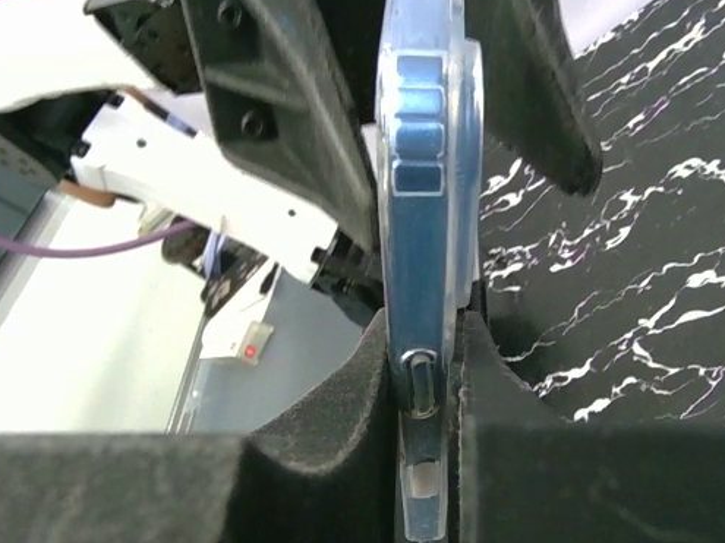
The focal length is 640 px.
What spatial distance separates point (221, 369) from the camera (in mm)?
942

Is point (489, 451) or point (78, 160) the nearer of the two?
point (489, 451)

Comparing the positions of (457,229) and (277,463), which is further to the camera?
(457,229)

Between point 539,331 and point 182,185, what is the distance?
0.30 m

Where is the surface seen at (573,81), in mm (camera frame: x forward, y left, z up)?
(141, -49, 44)

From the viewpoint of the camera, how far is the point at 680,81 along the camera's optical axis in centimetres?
51.3

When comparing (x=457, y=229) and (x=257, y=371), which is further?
(x=257, y=371)

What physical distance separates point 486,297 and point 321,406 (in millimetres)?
495

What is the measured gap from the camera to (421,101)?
74mm

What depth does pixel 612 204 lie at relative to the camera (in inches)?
19.86

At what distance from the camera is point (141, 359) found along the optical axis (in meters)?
2.05

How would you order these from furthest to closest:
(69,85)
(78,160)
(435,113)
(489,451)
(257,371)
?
1. (257,371)
2. (78,160)
3. (69,85)
4. (435,113)
5. (489,451)

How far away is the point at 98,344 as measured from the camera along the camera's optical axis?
6.870ft

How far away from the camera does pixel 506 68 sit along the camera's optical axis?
6.15 inches

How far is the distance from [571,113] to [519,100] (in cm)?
2.1

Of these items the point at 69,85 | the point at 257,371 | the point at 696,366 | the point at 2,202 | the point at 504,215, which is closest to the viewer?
the point at 696,366

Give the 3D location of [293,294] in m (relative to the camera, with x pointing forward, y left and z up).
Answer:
(0.890, 0.089, -0.031)

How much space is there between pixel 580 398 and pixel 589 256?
0.405 feet

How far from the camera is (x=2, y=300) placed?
2.32 metres

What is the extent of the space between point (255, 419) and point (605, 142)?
1.676 feet

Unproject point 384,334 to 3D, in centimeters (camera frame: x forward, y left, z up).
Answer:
(12.3, -0.5, -1.2)

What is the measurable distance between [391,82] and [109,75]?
34.1cm

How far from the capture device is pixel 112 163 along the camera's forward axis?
490 millimetres
